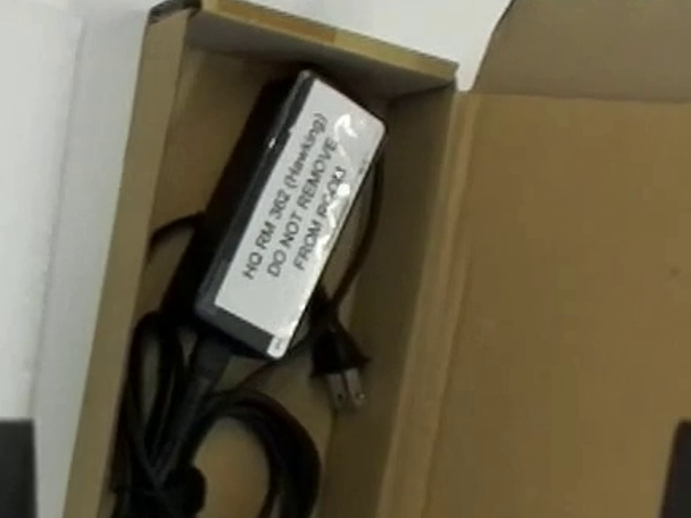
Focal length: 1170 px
Seen from the camera, point (56, 328) lies at a depth of 46 cm.
Seen from the camera, point (135, 7) lies at a depth of 48 cm.
Seen from the camera, point (505, 386) lies at a depth of 48 cm.
Seen from the camera, point (96, 73) lies at a depth of 47 cm.
Seen from the camera, point (185, 42) lies at a depth of 47 cm.
Seen from the camera, point (259, 67) lies at a depth of 49 cm.
